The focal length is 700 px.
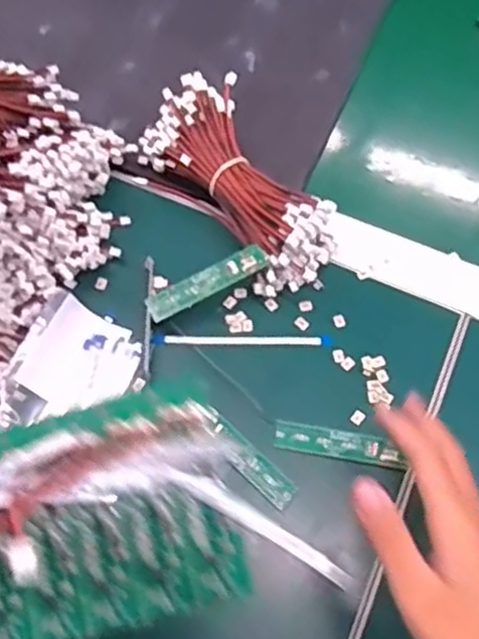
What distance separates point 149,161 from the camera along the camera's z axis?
51.2 cm

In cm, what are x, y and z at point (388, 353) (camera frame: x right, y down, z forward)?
(9.9, 2.3, 46.2)

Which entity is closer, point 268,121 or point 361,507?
point 361,507

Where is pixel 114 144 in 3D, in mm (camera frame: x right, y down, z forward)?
(-90, -126, 506)

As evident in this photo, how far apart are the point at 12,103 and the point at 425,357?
31.8 centimetres

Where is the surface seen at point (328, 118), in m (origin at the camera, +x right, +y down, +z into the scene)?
(0.070, -0.158, 0.551)

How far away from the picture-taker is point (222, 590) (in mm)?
266

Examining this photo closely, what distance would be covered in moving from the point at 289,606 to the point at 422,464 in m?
0.13

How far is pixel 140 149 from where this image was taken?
51.1cm

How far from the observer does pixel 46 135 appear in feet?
1.55

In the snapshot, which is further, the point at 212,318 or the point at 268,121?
the point at 268,121

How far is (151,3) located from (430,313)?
354 millimetres

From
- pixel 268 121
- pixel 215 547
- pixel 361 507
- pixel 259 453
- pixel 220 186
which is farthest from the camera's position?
pixel 268 121

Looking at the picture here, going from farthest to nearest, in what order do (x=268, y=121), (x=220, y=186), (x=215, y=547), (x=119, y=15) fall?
(x=119, y=15)
(x=268, y=121)
(x=220, y=186)
(x=215, y=547)

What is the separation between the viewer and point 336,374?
1.497 feet

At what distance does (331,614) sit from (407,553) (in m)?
0.11

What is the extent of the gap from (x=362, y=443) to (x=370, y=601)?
0.09 m

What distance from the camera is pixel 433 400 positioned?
449mm

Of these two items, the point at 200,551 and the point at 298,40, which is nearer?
the point at 200,551

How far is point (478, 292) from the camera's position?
482mm

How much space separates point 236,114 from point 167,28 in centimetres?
12.2

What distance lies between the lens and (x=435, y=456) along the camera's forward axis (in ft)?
1.13

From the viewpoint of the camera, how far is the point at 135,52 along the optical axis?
575 mm
